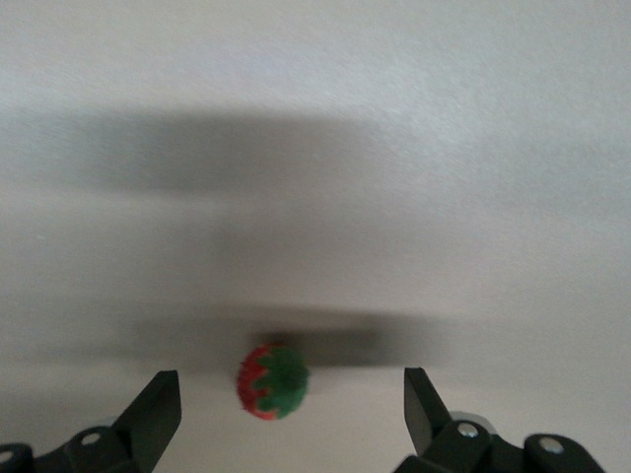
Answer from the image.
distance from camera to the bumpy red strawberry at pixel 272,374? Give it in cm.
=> approximately 16.0 cm
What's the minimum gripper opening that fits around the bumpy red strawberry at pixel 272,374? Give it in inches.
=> approximately 1.1 in
